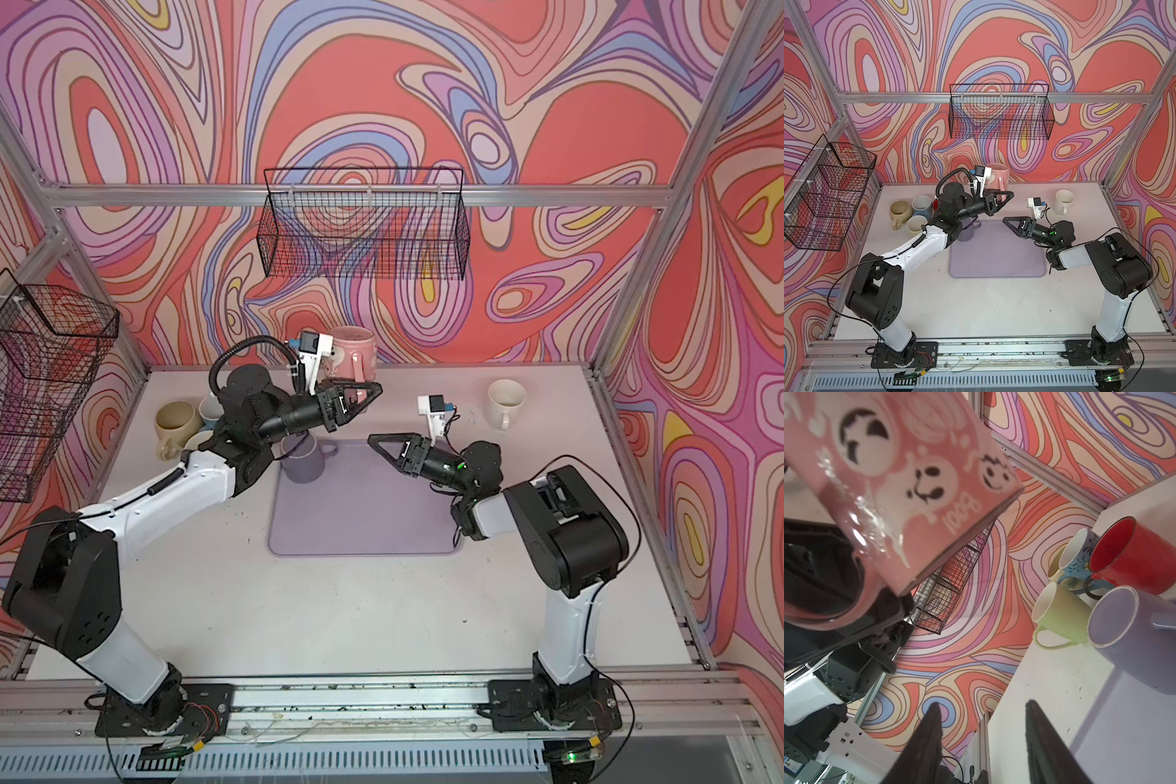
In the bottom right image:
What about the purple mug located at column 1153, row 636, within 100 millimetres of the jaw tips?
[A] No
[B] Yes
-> A
